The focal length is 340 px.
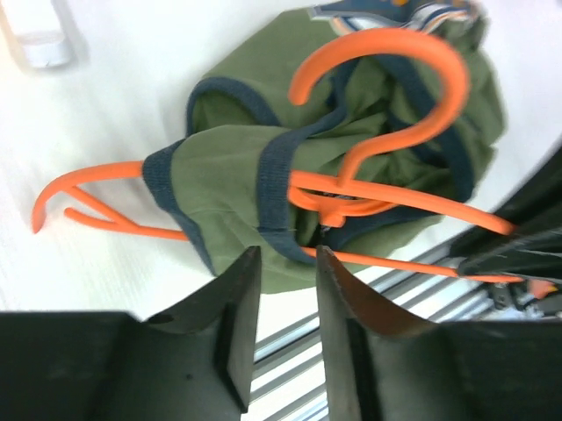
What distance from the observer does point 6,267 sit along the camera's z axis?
23.7 centimetres

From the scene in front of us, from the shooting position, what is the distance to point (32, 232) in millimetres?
242

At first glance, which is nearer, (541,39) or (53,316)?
(53,316)

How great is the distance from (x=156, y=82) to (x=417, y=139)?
0.729 feet

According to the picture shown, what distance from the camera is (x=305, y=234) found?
256 mm

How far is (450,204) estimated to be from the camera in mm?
183

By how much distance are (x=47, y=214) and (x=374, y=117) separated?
26.4 cm

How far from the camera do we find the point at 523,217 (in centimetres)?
20.0

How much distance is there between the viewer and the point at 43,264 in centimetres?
24.5

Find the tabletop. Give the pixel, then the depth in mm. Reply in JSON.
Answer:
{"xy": [114, 114], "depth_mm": 261}

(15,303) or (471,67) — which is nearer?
(15,303)

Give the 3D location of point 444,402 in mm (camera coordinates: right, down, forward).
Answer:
(15, 18, 32)

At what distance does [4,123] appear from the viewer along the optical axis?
0.774ft

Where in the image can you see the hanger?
(455, 83)

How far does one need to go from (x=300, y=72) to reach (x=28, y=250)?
0.241 metres

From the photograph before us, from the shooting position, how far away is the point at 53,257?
24.7 centimetres

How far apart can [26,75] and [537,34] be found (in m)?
0.570

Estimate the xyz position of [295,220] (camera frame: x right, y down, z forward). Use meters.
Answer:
(0.008, 0.007, 0.261)

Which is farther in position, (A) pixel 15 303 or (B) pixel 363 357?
(A) pixel 15 303
